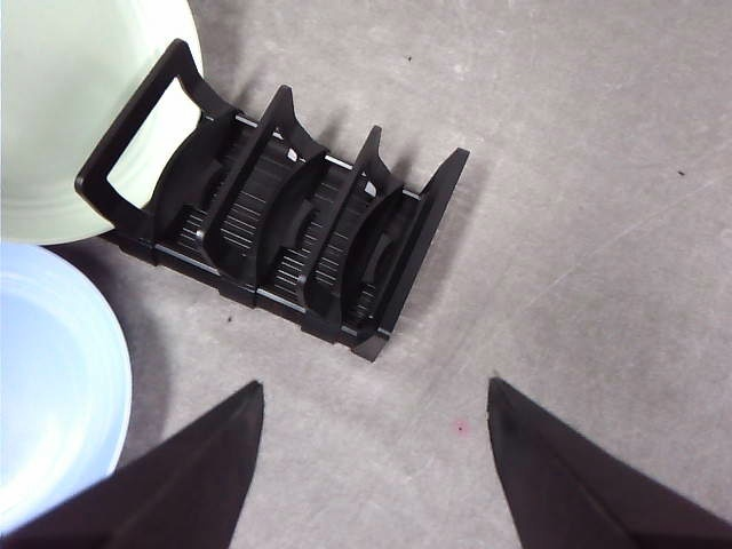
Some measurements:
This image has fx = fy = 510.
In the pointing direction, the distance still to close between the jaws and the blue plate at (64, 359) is 16 cm.
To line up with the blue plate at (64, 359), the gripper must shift left.
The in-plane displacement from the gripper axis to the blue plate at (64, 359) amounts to 18 cm left and 9 cm down.
